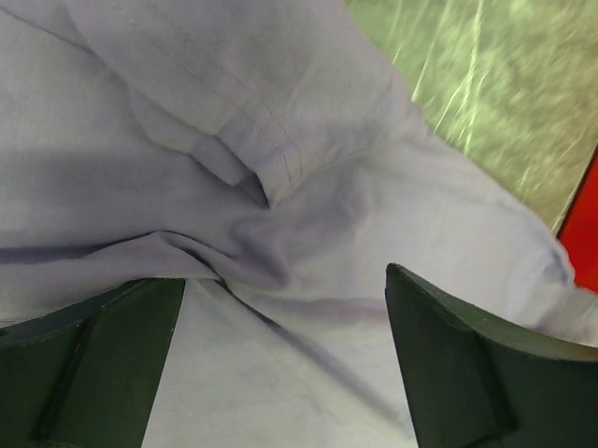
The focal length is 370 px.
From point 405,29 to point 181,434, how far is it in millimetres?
223

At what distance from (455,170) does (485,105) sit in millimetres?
38

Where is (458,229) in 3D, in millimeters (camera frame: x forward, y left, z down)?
(231, -102, 2)

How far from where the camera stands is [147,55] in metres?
0.110

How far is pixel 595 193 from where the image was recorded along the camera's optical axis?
0.896 feet

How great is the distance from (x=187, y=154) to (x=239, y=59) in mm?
38

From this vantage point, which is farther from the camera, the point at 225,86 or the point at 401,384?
the point at 401,384

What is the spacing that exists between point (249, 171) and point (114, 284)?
0.202 ft

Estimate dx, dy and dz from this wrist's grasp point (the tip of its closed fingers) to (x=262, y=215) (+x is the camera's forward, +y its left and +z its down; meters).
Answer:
(0.002, 0.009, -0.022)

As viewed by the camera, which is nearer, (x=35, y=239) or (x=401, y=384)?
(x=35, y=239)

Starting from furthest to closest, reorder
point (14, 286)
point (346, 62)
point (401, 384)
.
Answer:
point (401, 384), point (346, 62), point (14, 286)

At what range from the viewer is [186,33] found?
4.39 inches

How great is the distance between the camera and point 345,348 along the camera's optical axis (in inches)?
8.62

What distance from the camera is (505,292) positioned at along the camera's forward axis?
0.957ft

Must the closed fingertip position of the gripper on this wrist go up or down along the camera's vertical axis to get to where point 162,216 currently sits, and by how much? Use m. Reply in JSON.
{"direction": "up", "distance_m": 0.021}

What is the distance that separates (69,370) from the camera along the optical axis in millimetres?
76

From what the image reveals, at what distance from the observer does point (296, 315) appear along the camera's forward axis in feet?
0.602

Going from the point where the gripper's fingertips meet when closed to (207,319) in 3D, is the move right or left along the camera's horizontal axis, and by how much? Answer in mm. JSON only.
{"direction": "left", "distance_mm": 36}

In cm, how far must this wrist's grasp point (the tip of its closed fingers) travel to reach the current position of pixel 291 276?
1.3

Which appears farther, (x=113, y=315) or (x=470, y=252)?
(x=470, y=252)

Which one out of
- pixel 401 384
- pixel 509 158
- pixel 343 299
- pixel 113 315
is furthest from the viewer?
pixel 401 384

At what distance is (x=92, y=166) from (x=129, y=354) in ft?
0.197

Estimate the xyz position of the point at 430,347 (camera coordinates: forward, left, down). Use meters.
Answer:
(0.098, -0.036, 0.033)

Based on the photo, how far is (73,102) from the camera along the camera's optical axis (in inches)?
4.30

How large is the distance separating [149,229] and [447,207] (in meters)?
0.166

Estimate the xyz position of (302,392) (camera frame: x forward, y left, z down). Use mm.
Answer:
(219, -3, 100)

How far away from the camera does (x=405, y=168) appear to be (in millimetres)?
187
